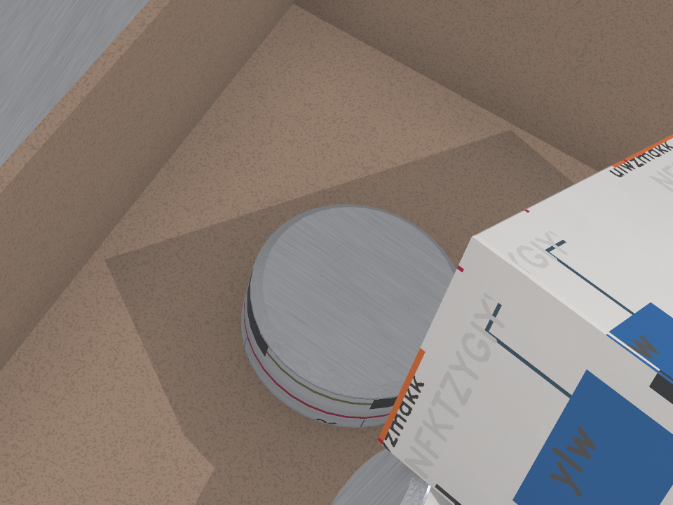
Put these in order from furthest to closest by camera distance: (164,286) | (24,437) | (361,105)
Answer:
(361,105)
(164,286)
(24,437)

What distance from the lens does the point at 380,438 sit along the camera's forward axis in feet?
1.32

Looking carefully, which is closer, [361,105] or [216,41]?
[216,41]

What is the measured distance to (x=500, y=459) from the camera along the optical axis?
377 mm

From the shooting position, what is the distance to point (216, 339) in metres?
0.52

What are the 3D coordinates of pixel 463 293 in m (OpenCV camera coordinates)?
(0.035, 0.011, 0.368)

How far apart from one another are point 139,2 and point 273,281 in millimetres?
178

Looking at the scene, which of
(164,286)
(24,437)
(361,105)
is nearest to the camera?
(24,437)

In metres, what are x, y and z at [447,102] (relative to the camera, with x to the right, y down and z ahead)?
(0.051, -0.069, 0.607)

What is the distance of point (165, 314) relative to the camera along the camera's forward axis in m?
0.52

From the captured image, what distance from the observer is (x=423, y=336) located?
1.639 ft

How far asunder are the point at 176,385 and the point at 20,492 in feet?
0.23

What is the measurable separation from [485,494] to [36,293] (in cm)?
19.3

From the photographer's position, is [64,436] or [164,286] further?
[164,286]

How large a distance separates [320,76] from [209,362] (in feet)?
0.51

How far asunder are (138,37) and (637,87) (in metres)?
0.22

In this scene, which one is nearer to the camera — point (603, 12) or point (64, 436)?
point (64, 436)

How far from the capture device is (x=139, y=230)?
0.54 meters

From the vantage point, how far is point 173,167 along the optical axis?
0.56m

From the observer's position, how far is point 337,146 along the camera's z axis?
1.908 feet

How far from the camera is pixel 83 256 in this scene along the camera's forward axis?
0.52m

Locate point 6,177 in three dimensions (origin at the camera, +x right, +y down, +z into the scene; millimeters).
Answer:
(-101, -23, 404)
